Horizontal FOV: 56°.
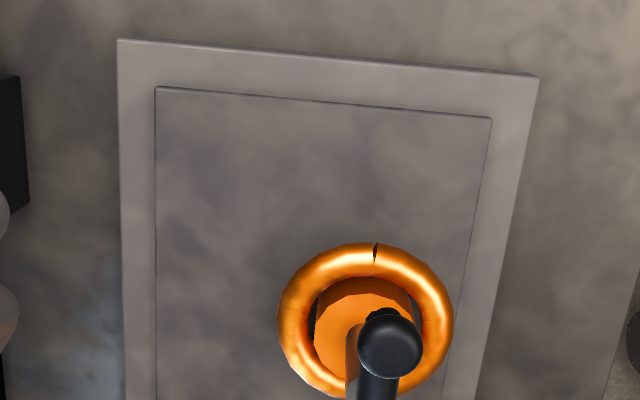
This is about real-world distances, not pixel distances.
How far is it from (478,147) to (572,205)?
0.236 ft

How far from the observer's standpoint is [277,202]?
30.0 centimetres

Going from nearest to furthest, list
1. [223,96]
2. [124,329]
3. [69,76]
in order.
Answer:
[223,96] → [69,76] → [124,329]

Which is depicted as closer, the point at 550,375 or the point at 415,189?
the point at 415,189

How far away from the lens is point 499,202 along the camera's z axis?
30.1cm

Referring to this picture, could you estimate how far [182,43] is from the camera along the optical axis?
0.932 ft

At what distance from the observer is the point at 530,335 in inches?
13.60

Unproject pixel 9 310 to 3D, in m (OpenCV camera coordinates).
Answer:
(-0.065, 0.023, 0.127)

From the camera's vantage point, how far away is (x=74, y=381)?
1.216 ft

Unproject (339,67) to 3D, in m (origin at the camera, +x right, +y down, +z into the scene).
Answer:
(0.009, -0.062, 0.283)

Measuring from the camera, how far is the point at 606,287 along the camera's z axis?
0.333 metres

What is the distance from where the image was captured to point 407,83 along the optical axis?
284mm

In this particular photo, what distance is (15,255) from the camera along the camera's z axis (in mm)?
344

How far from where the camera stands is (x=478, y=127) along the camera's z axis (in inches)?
11.14

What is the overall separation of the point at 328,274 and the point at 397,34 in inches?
4.74

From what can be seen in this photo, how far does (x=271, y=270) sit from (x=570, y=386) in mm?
192

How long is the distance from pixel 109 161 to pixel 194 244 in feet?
0.215

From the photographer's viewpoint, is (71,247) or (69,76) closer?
(69,76)

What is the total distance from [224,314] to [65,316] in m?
0.104

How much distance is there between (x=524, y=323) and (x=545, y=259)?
0.133ft

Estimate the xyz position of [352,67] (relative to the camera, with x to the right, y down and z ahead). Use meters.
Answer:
(0.015, -0.062, 0.282)

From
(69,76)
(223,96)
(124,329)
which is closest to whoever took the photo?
(223,96)

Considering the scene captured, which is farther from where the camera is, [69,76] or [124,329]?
[124,329]
